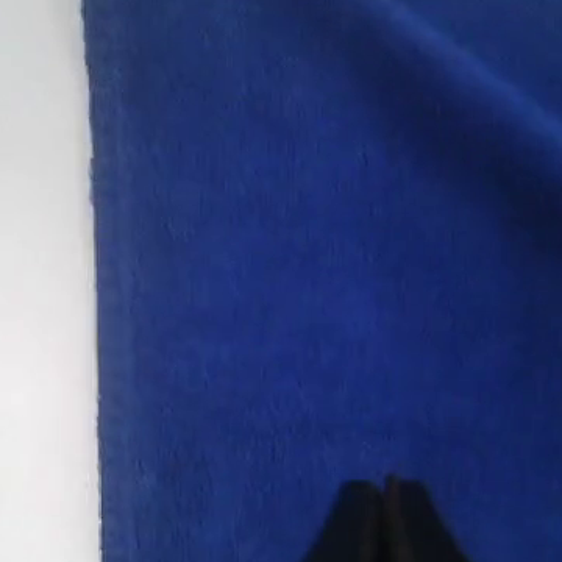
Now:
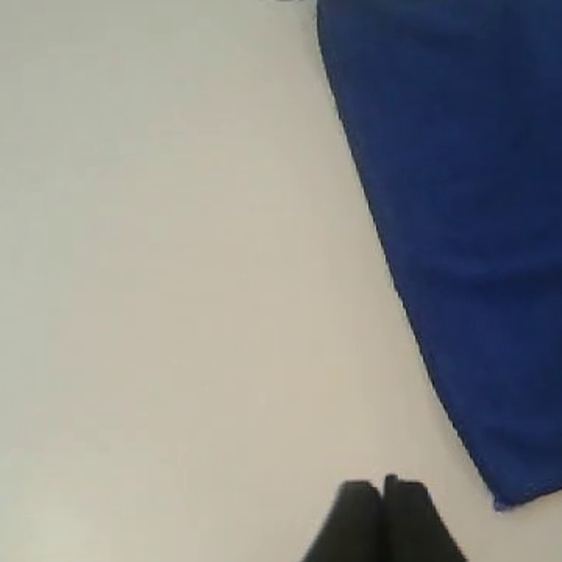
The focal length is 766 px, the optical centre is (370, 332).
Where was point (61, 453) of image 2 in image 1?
out of view
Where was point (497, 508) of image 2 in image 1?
out of view
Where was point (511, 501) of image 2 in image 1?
out of view
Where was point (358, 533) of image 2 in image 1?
on the gripper
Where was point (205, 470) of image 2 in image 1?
out of view
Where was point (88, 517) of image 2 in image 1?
out of view
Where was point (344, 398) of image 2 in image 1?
out of view
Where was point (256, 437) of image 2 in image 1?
out of view
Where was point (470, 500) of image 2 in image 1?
out of view
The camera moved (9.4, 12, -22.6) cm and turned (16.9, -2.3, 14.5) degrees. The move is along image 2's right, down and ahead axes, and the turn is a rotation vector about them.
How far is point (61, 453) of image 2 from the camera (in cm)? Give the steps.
Same point in image 1: out of view, so can't triangulate
Depth ~ 34.4 cm
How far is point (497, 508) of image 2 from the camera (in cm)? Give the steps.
Same point in image 1: out of view, so can't triangulate
Depth ~ 33.6 cm
